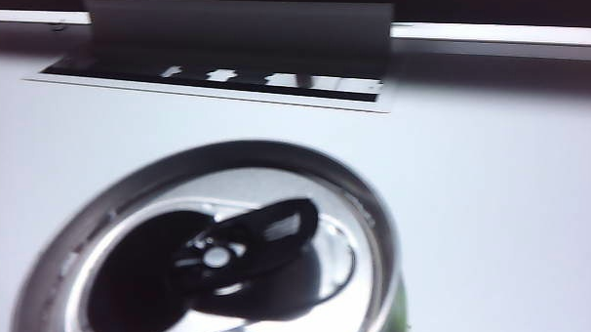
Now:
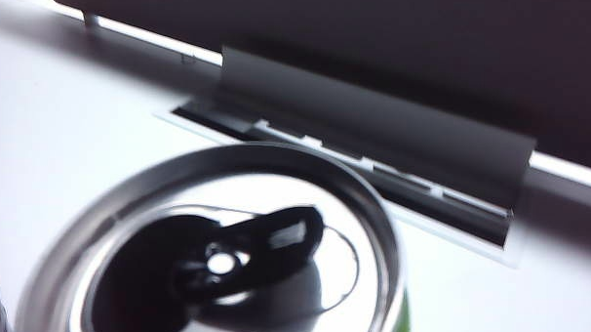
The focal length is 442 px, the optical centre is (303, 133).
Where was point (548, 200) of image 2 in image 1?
[419, 60]
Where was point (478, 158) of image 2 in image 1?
[349, 37]
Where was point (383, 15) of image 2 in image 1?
out of view
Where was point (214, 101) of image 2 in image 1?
[88, 54]
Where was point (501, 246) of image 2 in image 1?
[374, 100]
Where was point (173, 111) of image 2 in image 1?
[43, 72]
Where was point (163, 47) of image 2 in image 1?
[33, 22]
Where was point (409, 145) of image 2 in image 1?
[286, 44]
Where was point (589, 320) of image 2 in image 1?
[455, 137]
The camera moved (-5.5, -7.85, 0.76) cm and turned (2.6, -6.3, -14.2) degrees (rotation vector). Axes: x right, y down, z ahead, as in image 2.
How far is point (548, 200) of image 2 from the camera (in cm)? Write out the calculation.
In image 1: (419, 60)
Lens distortion: small
Without the rotation = (419, 60) rotated by (-2.6, 6.3, 14.2) degrees = (484, 116)
Parallax in y = 116 - 200 = -84 px
Pixels from centre = 116 - 133 = -17 px
Depth = (focal length * move down - pixels from centre * move ahead) / parallax = (442 * (-7.85) - (-17) * 0.76) / (-84) = (-3469.7 - (-12.92)) / (-84) = -3456.78 / (-84) = 41.2 cm
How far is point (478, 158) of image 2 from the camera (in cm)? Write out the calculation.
In image 1: (349, 37)
Lens distortion: small
Without the rotation = (349, 37) rotated by (-2.6, 6.3, 14.2) degrees = (418, 76)
Parallax in y = 76 - 158 = -82 px
Pixels from centre = 76 - 133 = -57 px
Depth = (focal length * move down - pixels from centre * move ahead) / parallax = (442 * (-7.85) - (-57) * 0.76) / (-82) = (-3469.7 - (-43.32)) / (-82) = -3426.38 / (-82) = 41.8 cm
